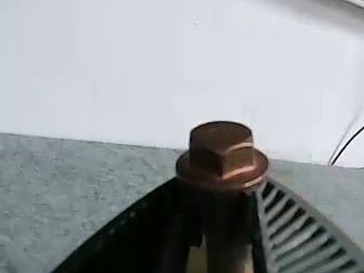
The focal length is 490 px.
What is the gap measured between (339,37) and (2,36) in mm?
439

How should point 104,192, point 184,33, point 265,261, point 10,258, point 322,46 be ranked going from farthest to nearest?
1. point 322,46
2. point 184,33
3. point 104,192
4. point 10,258
5. point 265,261

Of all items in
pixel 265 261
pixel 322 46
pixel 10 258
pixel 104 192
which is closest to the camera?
pixel 265 261

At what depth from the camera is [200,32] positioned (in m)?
0.560

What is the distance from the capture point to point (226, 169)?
0.118 meters

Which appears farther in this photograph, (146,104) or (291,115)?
(291,115)

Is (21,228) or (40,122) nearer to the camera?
(21,228)

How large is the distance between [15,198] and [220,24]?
0.295 meters

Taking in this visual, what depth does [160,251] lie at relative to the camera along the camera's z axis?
0.346 ft

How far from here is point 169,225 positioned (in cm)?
11.4

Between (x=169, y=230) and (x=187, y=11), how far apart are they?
45.7 cm

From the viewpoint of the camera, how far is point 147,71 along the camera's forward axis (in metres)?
0.552

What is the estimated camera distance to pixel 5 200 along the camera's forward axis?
412 mm

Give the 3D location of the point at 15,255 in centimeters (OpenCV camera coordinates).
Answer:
(-11.4, 8.2, 35.8)

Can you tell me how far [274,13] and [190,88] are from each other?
5.55 inches

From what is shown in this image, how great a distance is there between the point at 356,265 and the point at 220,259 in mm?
42

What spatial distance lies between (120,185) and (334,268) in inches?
16.16

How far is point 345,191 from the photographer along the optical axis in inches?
27.87

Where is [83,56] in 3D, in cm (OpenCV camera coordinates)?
(-10.0, -8.2, 50.9)

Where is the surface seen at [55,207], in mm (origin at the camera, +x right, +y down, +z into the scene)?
(-105, 58, 425)

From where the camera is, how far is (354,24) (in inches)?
26.46

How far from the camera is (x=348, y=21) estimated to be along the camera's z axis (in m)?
0.663

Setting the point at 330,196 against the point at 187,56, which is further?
the point at 330,196
